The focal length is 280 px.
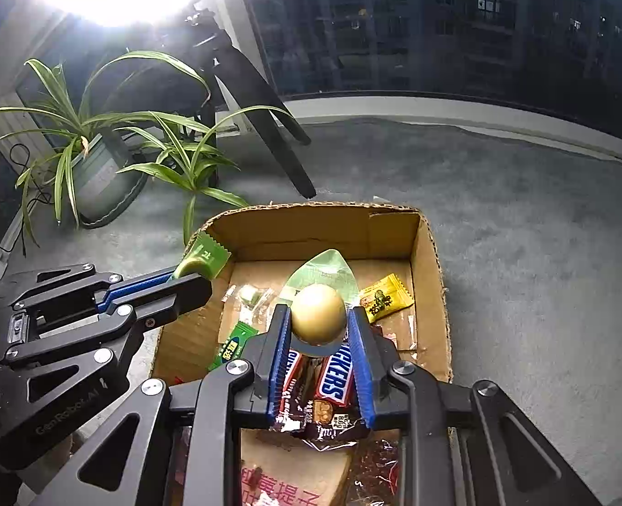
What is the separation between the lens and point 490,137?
0.936 ft

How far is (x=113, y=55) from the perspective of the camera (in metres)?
0.231

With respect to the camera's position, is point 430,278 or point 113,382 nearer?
point 113,382

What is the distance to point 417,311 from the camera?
19.2 centimetres

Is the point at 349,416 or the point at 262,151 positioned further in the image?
the point at 262,151

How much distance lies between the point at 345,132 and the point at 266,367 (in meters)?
0.317

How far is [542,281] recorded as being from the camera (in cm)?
18.4

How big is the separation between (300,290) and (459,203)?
19.7 cm

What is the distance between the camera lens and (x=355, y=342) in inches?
3.94

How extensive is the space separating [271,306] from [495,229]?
214 millimetres

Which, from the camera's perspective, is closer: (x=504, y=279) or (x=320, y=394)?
(x=320, y=394)

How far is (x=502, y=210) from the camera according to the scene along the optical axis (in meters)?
0.229

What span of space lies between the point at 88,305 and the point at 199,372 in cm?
10.3

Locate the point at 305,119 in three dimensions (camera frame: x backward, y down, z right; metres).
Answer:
(-0.358, -0.185, -0.009)

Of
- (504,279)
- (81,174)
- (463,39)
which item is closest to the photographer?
(504,279)

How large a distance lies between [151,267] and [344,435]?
0.260 m

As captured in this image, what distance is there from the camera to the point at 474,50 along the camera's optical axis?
0.771 ft

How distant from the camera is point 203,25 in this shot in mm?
154

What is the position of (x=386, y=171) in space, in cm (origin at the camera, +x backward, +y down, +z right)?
(-28.3, -8.7, 8.1)

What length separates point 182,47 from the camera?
17.5 centimetres

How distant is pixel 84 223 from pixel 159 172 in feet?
0.820

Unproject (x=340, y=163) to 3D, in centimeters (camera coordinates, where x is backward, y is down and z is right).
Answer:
(-30.2, -10.0, 3.3)

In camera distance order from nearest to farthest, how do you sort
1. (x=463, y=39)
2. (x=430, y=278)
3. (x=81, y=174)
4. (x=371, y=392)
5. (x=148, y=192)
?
(x=371, y=392)
(x=430, y=278)
(x=463, y=39)
(x=81, y=174)
(x=148, y=192)
